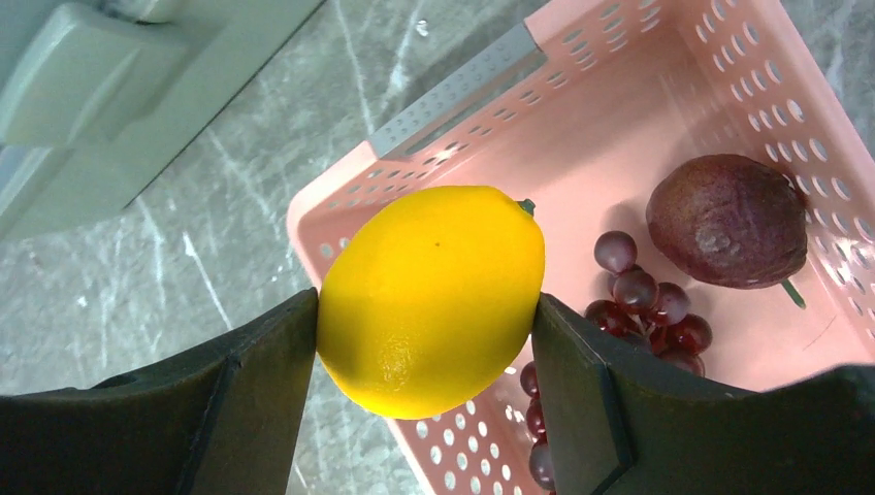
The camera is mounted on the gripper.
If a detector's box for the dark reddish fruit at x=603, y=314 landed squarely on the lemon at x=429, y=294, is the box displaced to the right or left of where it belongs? Left
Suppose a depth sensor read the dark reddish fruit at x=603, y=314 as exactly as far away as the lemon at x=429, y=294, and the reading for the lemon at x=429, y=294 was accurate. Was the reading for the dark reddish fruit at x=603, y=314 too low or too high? Too low
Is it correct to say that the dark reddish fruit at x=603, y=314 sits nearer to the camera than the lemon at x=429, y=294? No
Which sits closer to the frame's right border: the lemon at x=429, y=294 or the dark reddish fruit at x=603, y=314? The dark reddish fruit
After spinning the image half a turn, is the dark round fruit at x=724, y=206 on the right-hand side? No
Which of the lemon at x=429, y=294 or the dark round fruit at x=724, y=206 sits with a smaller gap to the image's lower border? The lemon
